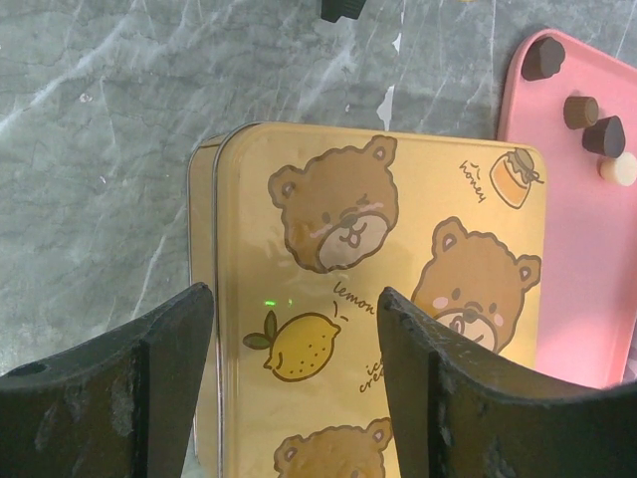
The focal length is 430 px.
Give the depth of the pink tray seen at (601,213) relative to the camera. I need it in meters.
About 0.366 m
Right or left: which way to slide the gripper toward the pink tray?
Right
